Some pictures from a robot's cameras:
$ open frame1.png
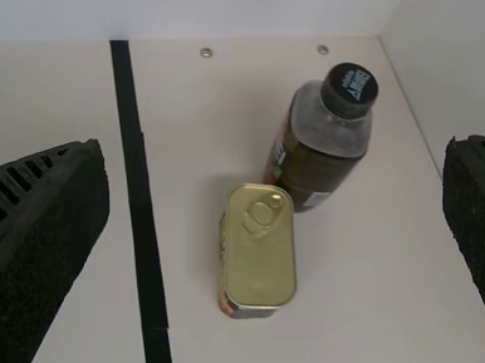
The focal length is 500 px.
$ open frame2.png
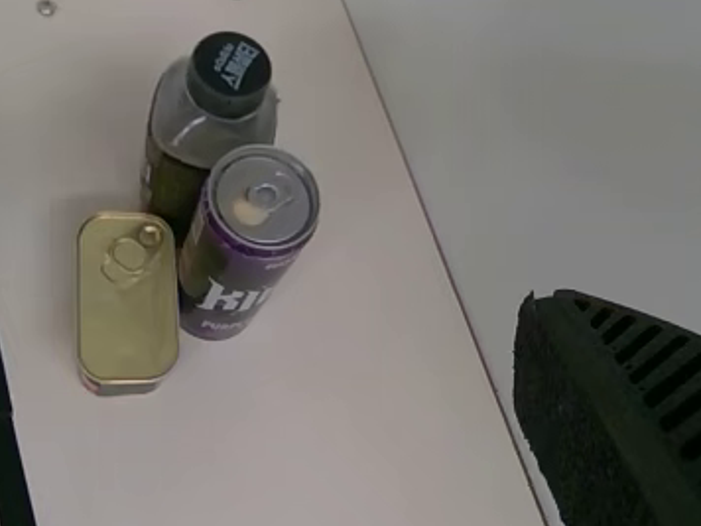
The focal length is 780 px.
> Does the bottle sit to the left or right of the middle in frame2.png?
left
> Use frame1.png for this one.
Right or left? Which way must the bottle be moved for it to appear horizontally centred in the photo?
left
